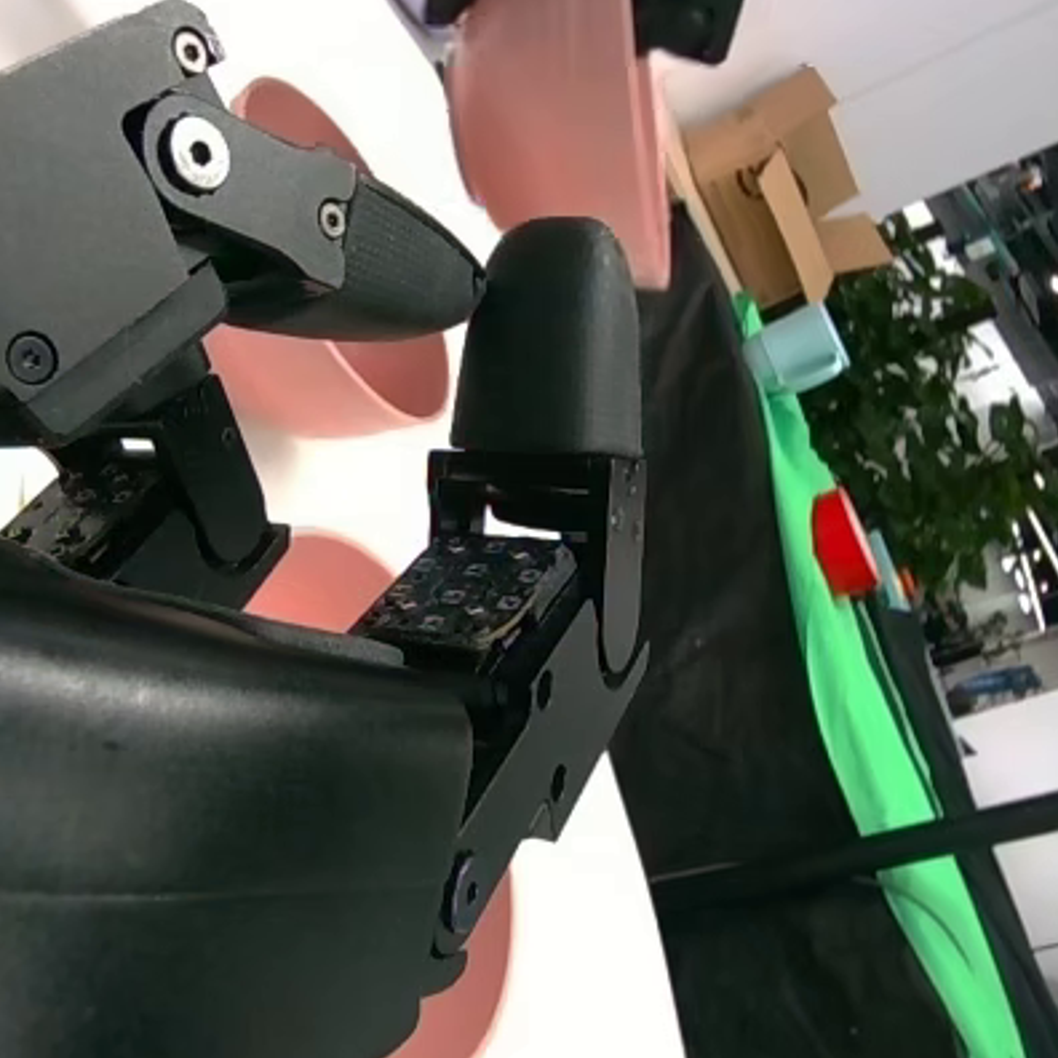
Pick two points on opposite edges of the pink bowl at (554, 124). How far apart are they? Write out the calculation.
True size ≈ 6.6 cm
Edge pixels: (453, 120), (652, 96)
Apparent size = √((652 - 453)² + (120 - 96)²) = 200 px
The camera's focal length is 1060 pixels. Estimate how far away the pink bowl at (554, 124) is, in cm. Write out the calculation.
Distance from the camera = focal length · true size / apparent size = 1060 · 6.6 / 200 = 35.0 cm
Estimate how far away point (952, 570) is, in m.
3.48
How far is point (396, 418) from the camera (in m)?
0.35
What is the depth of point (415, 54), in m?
0.76
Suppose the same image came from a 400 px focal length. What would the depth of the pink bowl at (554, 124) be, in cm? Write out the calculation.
Distance from the camera = focal length · true size / apparent size = 400 · 6.6 / 200 = 13.2 cm
